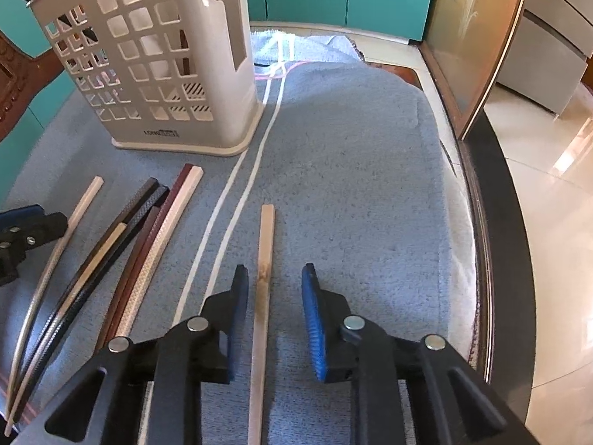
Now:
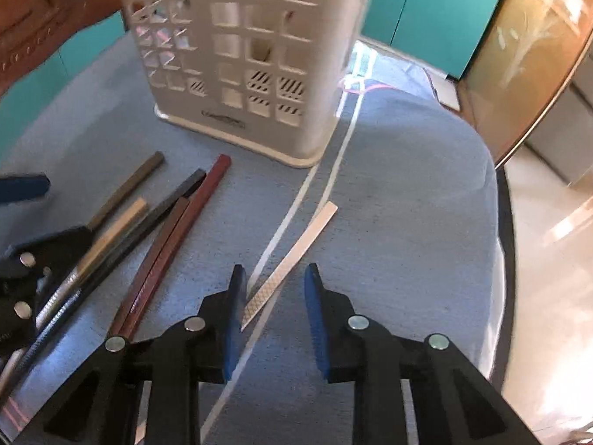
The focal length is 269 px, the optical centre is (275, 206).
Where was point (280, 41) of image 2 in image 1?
[170, 56]
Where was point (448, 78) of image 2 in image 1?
[410, 43]
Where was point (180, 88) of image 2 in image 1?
[122, 117]
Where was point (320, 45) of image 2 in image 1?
[198, 49]
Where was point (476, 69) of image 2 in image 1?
[434, 26]
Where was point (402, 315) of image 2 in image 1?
[344, 264]
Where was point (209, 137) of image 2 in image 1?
[155, 152]
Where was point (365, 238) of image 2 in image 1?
[295, 200]
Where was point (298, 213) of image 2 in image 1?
[231, 193]
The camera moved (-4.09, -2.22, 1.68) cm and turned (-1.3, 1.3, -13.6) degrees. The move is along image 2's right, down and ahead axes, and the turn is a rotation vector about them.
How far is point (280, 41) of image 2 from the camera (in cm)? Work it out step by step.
In image 1: (170, 56)
Lens distortion: too large to triangulate
Depth by eye ≈ 10.3 cm
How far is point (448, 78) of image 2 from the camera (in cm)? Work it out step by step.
In image 1: (410, 43)
Lens distortion: too large to triangulate
Depth by eye ≈ 114.0 cm
